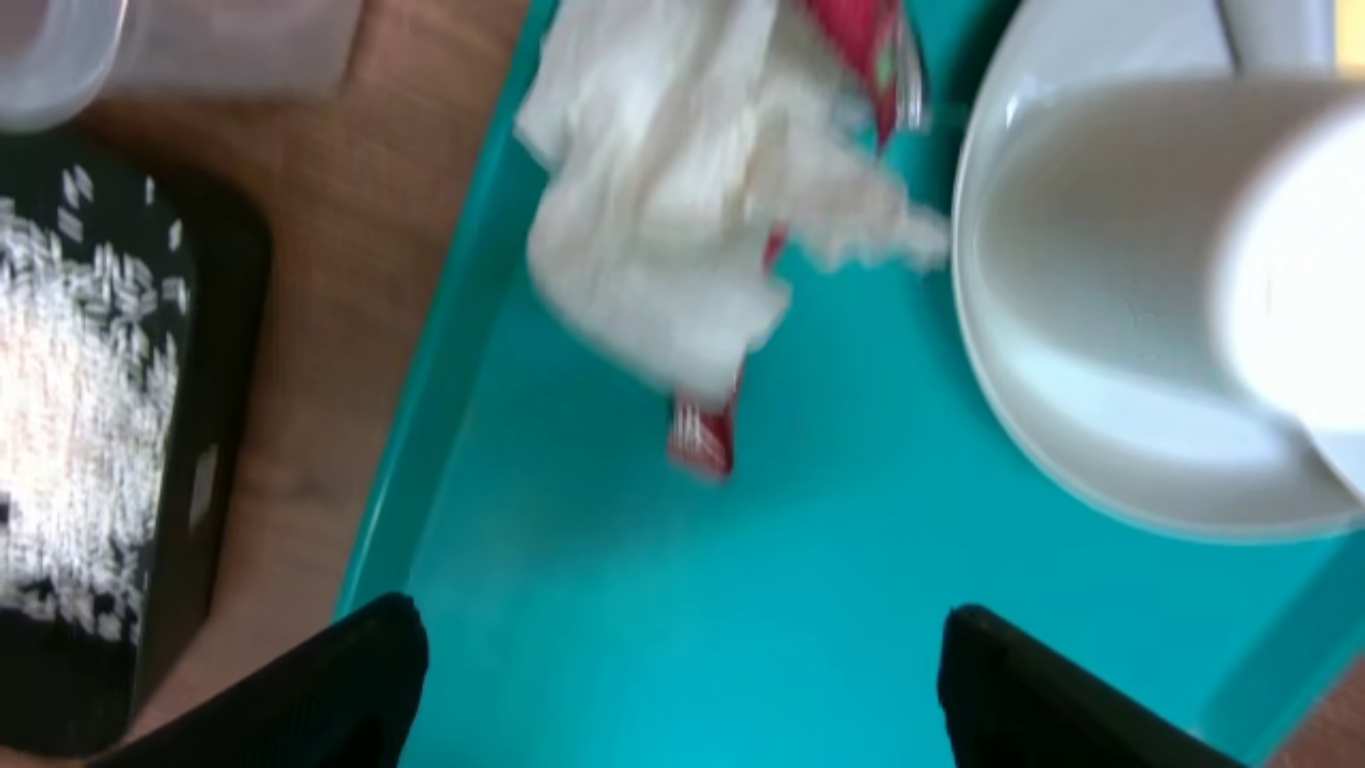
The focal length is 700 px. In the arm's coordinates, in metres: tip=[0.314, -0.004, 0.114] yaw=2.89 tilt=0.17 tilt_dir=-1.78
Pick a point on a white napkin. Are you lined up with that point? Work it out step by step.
White napkin: pixel (685, 103)
Going straight down, the gripper lands at: (685, 410)
Offset right in the image ≈ 0.000 m
Offset up in the image ≈ 0.073 m
Image right, in the arm's axes = (cos(yaw), sin(yaw)) = (cos(2.89), sin(2.89)) = (-0.969, 0.249)
Image up, in the arm's axes = (-sin(yaw), cos(yaw)) = (-0.249, -0.969)
Move = offset right × image right + offset up × image up = 0.000 × (-0.969, 0.249) + 0.073 × (-0.249, -0.969) = (-0.018, -0.071) m
Target = tip + move = (0.314, -0.004) + (-0.018, -0.071) = (0.296, -0.075) m
Distance to move = √((-0.018)² + (-0.071)²) = 0.073 m
Lined up (within 0.02 m)? 0.073 ≥ 0.02, so no
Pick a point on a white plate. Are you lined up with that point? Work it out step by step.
White plate: pixel (1210, 472)
Going straight down, the gripper lands at: (685, 410)
Offset right in the image ≈ 0.158 m
Offset up in the image ≈ -0.023 m
Image right, in the arm's axes = (cos(yaw), sin(yaw)) = (cos(2.89), sin(2.89)) = (-0.969, 0.249)
Image up, in the arm's axes = (-sin(yaw), cos(yaw)) = (-0.249, -0.969)
Move = offset right × image right + offset up × image up = 0.158 × (-0.969, 0.249) + (-0.023) × (-0.249, -0.969) = (-0.147, 0.062) m
Target = tip + move = (0.314, -0.004) + (-0.147, 0.062) = (0.167, 0.058) m
Distance to move = √((-0.147)² + 0.062²) = 0.160 m
Lined up (within 0.02 m)? 0.160 ≥ 0.02, so no
